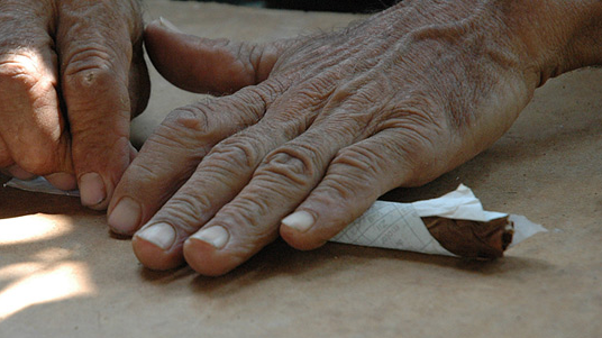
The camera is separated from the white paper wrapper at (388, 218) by 396 mm.
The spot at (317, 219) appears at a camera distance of 388 mm.
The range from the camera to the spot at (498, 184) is 442 mm.
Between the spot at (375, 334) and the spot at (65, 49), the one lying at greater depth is the spot at (65, 49).
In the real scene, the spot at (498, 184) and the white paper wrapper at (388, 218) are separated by 70 mm, point to point.
